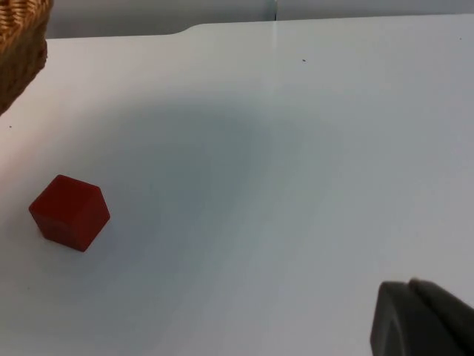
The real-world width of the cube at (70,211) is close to 6.7 centimeters.
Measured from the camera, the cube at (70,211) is 43.0 centimeters away.
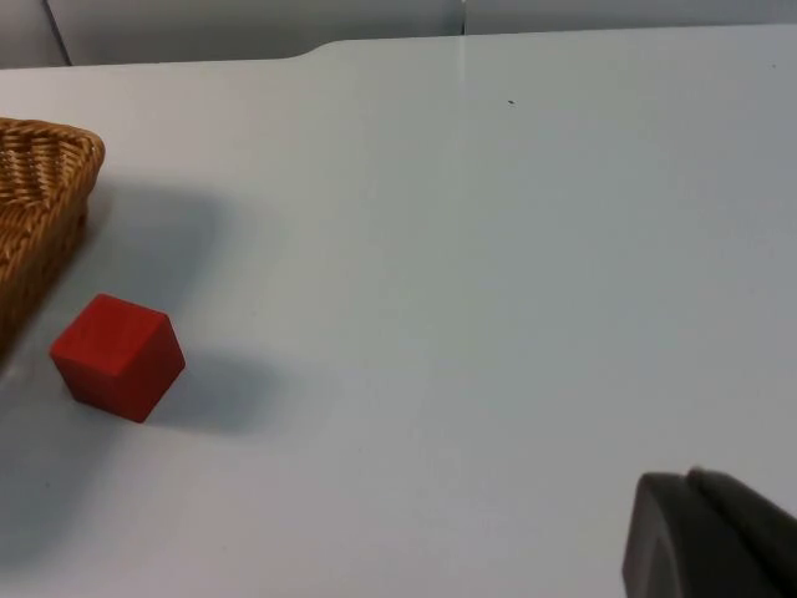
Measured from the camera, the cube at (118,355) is 42.9 centimeters away.
